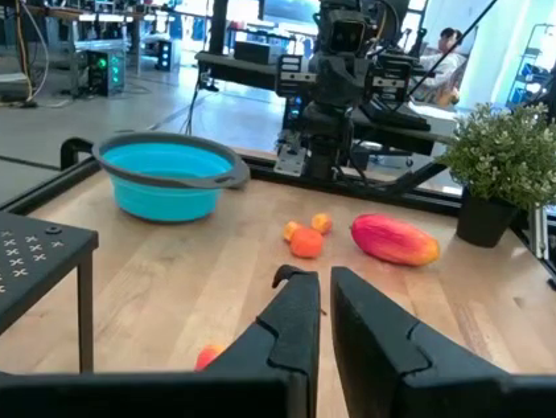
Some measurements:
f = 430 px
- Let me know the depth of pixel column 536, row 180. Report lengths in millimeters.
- Around 562 millimeters.
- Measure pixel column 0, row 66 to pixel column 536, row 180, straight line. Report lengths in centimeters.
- 556.4 centimeters or so.
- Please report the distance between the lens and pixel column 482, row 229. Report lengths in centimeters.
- I'd say 65.3 centimeters.
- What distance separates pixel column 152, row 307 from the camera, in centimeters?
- Looks like 41.9 centimeters.
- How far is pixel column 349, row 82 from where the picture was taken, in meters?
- 0.537 meters or so.
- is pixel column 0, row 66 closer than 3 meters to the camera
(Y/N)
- N
